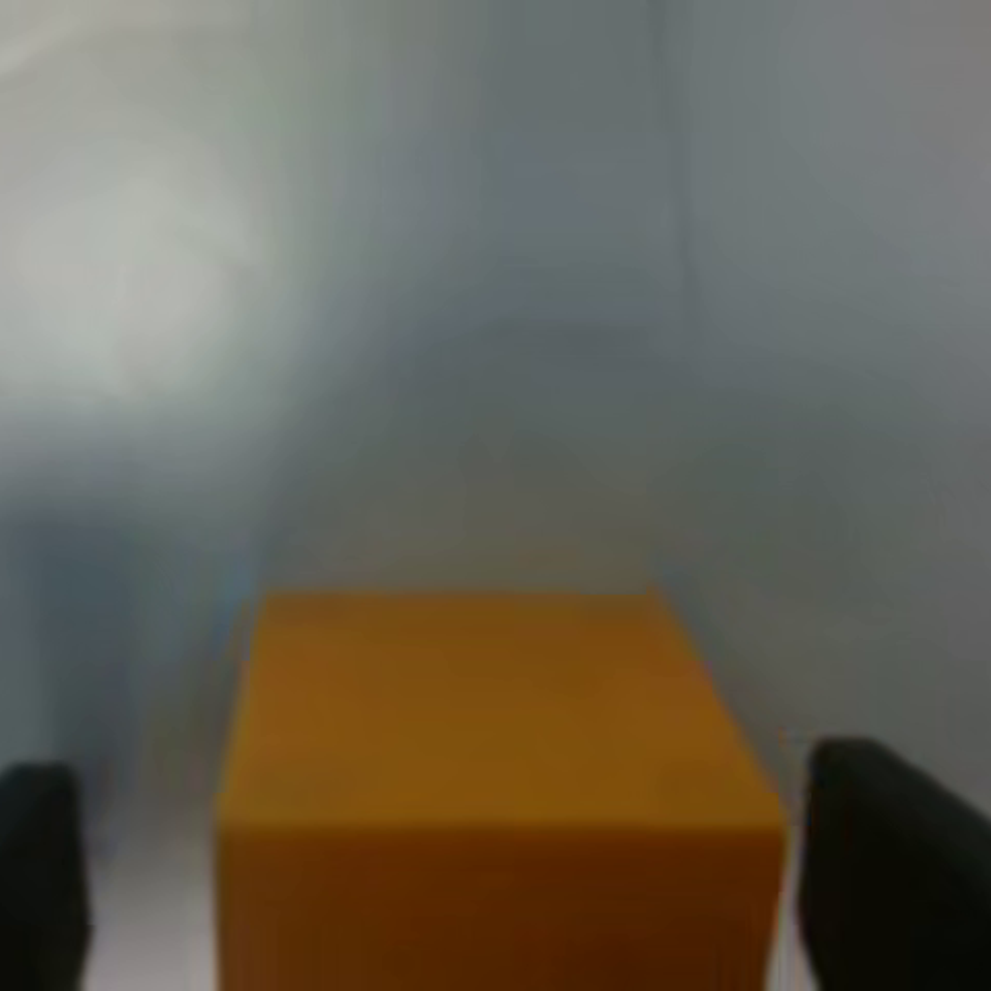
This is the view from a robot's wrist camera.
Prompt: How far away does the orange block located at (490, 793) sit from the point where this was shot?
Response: ~0.091 m

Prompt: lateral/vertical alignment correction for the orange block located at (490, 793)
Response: right by 0.004 m / up by 0.020 m

